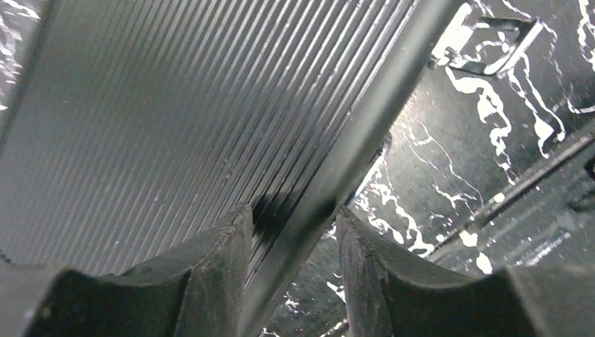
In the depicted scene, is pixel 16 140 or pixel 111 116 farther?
pixel 16 140

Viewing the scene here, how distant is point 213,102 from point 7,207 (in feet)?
0.578

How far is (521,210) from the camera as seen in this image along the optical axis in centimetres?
31.4

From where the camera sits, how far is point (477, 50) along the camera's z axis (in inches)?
10.62

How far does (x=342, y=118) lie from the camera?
0.134 metres

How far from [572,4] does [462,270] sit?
0.256 metres

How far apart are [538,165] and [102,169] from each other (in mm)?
360

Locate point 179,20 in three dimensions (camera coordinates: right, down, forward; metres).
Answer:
(-0.060, -0.075, 0.163)

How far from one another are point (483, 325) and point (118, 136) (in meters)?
0.192

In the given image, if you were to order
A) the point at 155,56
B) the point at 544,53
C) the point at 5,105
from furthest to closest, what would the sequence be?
the point at 544,53 → the point at 5,105 → the point at 155,56

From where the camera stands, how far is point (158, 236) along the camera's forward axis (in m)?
0.175

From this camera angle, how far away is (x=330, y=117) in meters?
0.136

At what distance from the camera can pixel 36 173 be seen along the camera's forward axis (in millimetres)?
205

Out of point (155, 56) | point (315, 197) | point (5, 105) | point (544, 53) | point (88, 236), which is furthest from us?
point (544, 53)

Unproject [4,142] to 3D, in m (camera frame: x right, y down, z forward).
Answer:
(-0.199, -0.018, 0.215)

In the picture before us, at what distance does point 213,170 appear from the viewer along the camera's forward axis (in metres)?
0.160

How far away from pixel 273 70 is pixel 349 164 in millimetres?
55

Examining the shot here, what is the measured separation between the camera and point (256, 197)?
0.151m

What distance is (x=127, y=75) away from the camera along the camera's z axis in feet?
0.580

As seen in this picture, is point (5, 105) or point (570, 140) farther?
point (570, 140)

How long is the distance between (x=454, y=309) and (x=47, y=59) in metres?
0.251

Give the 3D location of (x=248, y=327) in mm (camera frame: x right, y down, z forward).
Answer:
(-24, 76, 153)

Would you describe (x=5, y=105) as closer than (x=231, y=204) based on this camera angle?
No
